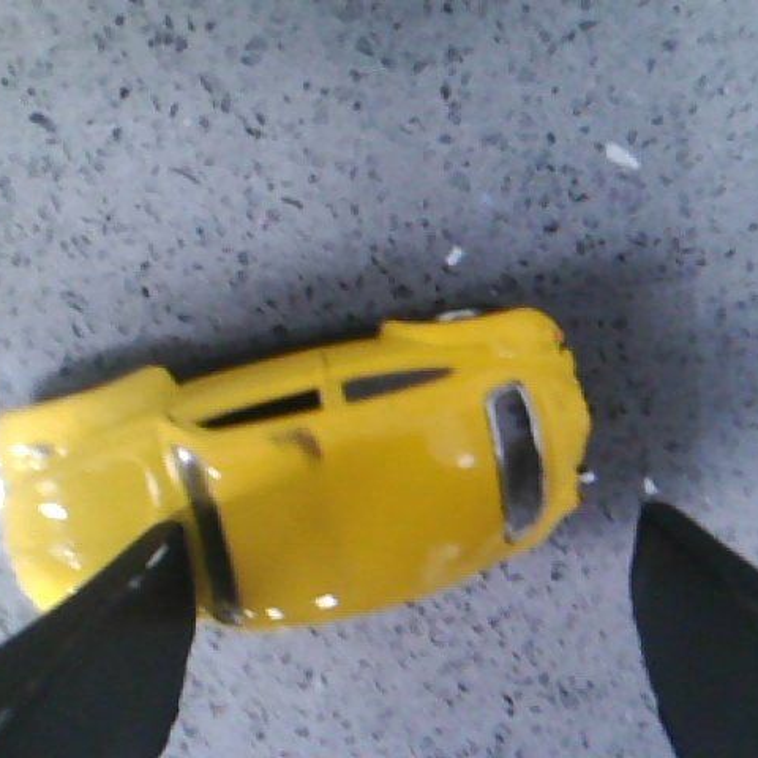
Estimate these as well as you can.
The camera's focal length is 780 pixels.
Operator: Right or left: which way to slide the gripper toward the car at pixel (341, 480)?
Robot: left
